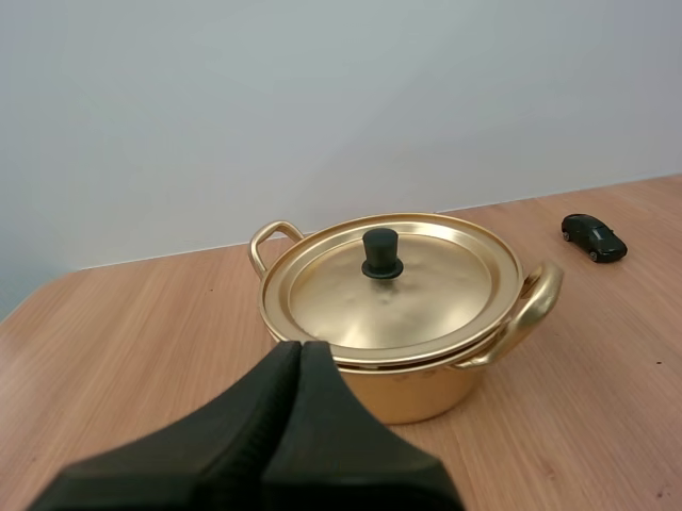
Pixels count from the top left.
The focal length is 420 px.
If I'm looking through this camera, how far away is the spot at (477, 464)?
22.9cm.
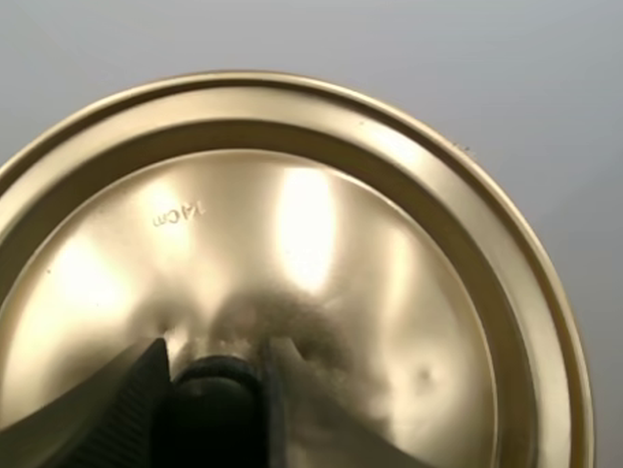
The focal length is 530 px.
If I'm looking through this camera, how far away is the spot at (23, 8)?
34.0cm.
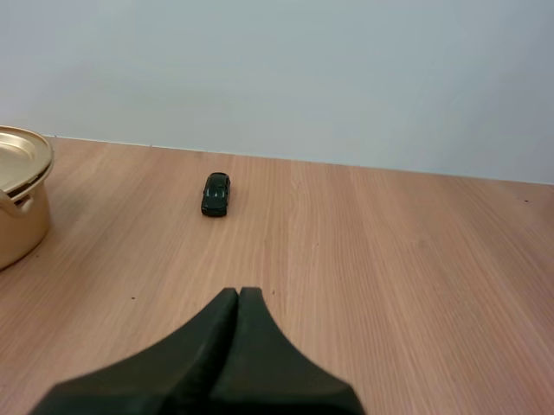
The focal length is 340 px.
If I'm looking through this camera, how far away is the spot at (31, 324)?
23.8cm.
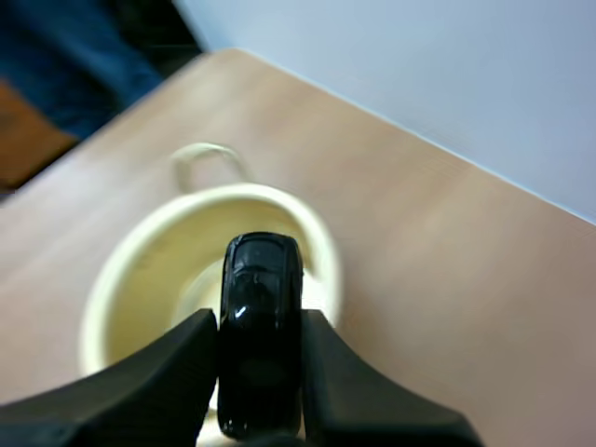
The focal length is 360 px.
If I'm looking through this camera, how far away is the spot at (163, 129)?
46.3cm.
